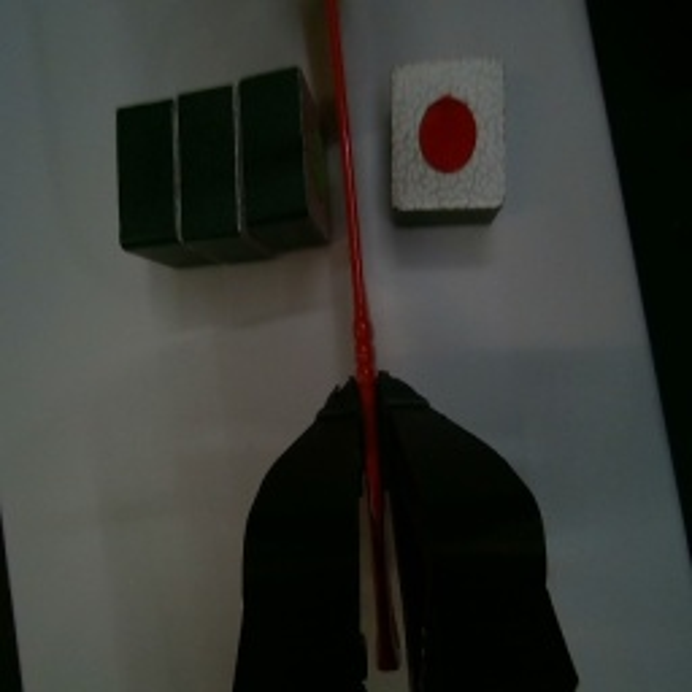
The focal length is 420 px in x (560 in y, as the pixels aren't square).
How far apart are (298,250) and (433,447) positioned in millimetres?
79

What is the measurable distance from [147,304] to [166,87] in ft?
0.199

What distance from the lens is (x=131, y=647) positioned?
15.8 cm

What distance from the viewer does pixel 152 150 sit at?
0.394 feet

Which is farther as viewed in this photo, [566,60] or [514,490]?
[566,60]

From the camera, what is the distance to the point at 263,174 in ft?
0.378

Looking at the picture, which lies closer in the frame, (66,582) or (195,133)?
(195,133)

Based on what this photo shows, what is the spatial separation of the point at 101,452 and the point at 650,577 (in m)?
0.193

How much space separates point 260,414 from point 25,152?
0.123 m

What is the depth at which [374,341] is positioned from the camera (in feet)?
0.473

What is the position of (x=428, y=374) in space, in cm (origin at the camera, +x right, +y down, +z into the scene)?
(2.7, 0.7, 14.2)

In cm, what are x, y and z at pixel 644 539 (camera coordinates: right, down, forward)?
(9.4, 4.6, 13.2)

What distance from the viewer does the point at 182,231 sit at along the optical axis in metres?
0.118

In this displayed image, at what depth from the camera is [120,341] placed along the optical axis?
0.520ft

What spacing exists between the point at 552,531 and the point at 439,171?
0.305 feet

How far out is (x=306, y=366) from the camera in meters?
0.148

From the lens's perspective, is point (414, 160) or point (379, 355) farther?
point (379, 355)

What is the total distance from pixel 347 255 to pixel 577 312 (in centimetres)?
7.6

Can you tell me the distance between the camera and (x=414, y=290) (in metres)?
0.143

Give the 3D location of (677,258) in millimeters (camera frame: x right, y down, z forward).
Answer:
(103, -21, 131)

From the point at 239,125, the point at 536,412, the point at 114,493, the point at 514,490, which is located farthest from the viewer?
the point at 114,493

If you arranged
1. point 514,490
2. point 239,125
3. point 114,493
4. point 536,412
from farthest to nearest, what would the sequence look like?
point 114,493, point 536,412, point 239,125, point 514,490

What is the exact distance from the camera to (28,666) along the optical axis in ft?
0.537
